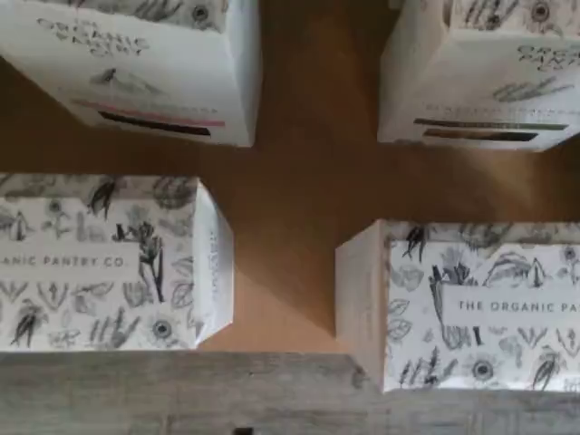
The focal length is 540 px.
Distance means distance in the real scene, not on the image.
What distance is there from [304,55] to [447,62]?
0.547ft

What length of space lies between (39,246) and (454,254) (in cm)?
15.1

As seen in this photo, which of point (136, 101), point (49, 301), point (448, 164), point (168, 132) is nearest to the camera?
point (49, 301)

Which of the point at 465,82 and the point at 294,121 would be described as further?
the point at 294,121

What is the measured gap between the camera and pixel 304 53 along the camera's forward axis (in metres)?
0.402

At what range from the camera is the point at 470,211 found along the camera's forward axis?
1.294ft

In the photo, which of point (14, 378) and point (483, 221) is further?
point (14, 378)

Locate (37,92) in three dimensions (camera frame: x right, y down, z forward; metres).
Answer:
(-0.184, -0.095, 0.390)

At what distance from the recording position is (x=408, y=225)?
20.6 centimetres

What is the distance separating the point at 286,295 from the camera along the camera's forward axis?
0.383 m

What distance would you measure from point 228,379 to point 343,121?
0.224 m

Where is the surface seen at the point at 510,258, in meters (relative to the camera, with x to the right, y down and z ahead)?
(0.078, 0.011, 0.202)

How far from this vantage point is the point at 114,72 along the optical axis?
10.83 inches

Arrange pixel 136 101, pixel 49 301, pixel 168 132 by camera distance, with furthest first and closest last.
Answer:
pixel 168 132 → pixel 136 101 → pixel 49 301

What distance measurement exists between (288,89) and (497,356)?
0.260 m

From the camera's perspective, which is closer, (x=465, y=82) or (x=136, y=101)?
(x=465, y=82)

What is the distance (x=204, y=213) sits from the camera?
0.213 metres

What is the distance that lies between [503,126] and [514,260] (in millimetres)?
168

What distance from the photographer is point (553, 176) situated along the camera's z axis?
0.400m

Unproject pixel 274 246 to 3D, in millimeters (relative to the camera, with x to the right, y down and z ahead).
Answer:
(-17, 13, 386)

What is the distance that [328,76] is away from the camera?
0.401 meters

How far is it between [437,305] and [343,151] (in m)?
0.214

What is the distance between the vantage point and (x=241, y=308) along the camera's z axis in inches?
15.00
